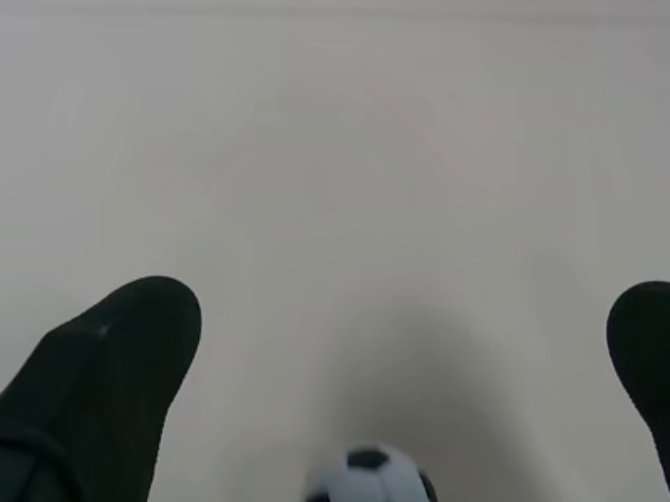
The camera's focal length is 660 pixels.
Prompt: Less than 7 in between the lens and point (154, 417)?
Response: Yes.

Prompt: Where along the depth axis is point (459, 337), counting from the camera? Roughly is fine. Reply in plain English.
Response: Relative to the camera, point (459, 337) sits at a depth of 13 cm.

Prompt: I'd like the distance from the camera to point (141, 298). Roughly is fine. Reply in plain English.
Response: From where the picture was taken, point (141, 298) is about 9 cm away.

